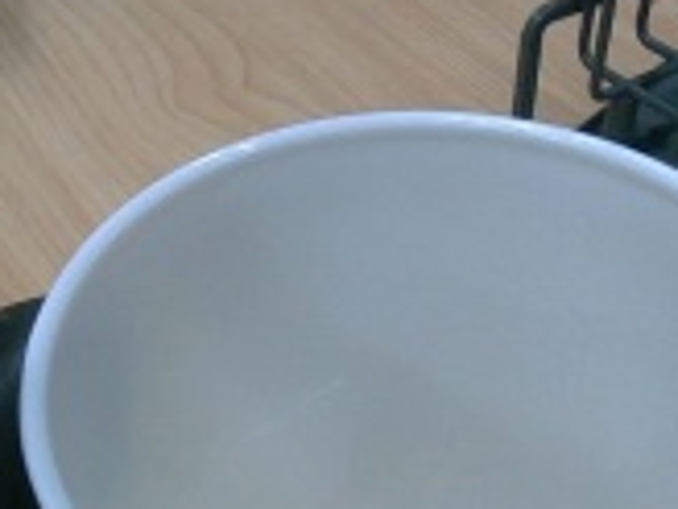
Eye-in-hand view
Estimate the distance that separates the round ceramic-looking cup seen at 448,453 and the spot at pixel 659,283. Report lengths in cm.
4.8
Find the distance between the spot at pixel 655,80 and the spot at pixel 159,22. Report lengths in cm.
20.0
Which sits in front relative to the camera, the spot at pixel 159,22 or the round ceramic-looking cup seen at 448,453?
round ceramic-looking cup seen at 448,453
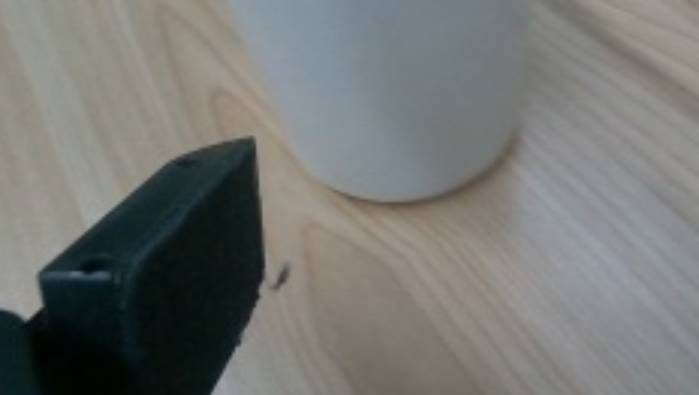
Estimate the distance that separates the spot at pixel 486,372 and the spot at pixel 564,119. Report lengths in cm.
7.5
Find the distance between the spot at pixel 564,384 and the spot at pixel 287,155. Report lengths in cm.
9.4
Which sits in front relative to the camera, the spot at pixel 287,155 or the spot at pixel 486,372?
spot at pixel 486,372
